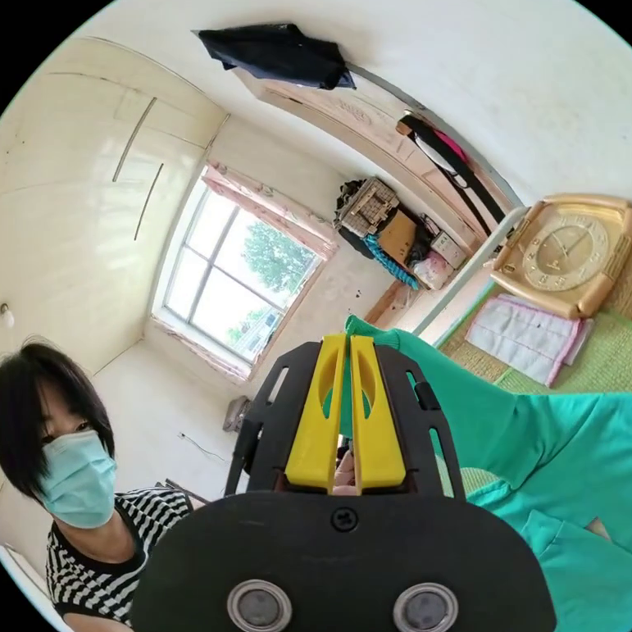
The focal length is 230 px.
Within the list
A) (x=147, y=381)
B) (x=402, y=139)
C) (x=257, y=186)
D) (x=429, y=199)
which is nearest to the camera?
(x=402, y=139)

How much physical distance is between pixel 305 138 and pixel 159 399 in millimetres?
4860

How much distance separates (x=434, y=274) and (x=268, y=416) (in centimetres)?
250.7

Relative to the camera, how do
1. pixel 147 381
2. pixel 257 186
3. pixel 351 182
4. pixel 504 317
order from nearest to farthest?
1. pixel 504 317
2. pixel 351 182
3. pixel 257 186
4. pixel 147 381

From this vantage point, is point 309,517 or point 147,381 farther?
point 147,381

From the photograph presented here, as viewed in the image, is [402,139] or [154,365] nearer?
[402,139]

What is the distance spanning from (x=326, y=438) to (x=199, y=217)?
444.1 cm

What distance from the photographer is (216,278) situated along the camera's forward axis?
12.863 ft

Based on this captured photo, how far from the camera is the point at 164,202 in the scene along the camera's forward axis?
299.0 cm

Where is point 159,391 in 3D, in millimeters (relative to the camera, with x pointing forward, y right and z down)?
(3914, -3177, 1388)

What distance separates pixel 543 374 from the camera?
343 millimetres

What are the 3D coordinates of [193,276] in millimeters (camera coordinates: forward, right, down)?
(3993, -2281, -758)

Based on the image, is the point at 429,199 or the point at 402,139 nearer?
the point at 402,139

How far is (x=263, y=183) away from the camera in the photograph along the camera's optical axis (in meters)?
3.023

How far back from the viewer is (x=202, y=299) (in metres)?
4.121

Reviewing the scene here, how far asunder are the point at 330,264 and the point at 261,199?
4.523 feet

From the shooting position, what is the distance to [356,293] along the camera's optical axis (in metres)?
3.418

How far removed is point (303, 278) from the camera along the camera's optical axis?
11.750ft

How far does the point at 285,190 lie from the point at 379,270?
176.2 centimetres

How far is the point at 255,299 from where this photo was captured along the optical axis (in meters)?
3.931

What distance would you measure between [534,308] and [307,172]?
321.9 centimetres

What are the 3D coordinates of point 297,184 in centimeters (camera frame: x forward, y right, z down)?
(298.0, -30.2, -183.7)

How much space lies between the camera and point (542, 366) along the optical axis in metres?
0.356
